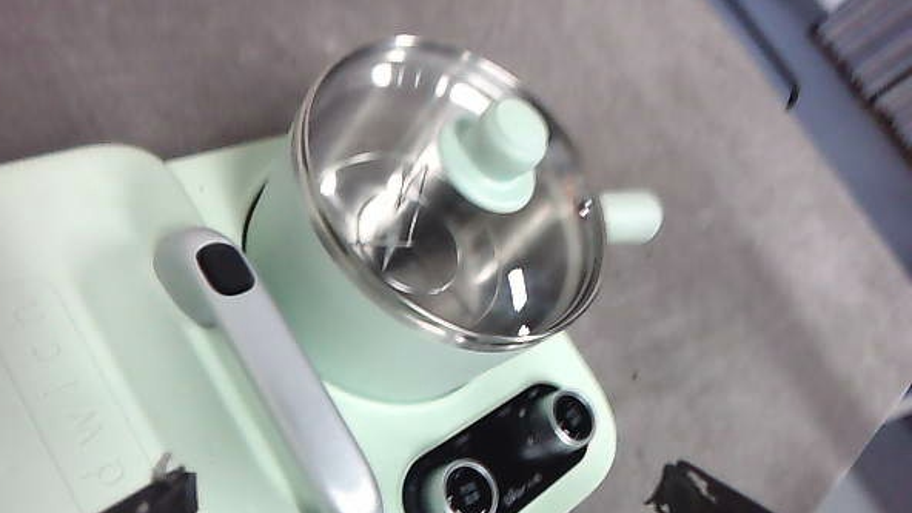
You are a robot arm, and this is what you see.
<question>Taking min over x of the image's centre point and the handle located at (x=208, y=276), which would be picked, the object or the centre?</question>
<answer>the object</answer>
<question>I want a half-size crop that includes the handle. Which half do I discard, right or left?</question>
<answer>right</answer>
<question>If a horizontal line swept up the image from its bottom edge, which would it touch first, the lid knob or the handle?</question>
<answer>the handle</answer>
